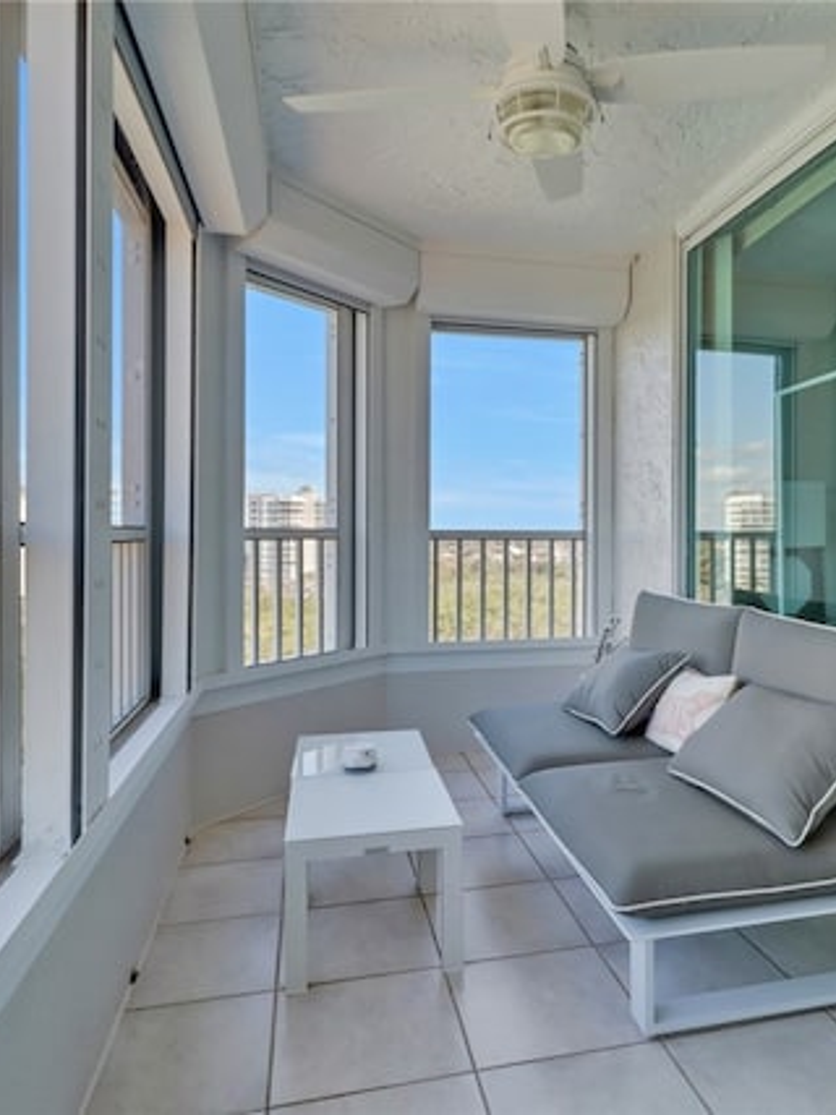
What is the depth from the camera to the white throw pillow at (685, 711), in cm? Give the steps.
Edges: (730, 675), (659, 748)
Real size across the view: about 35.7 cm
Size in the image = sqrt((730 - 659)^2 + (748 - 675)^2) = 102 px
Focal length: about 750 px
Distance from the camera = focal length * real size / size in the image = 750 * 35.7 / 102 = 262.5 cm
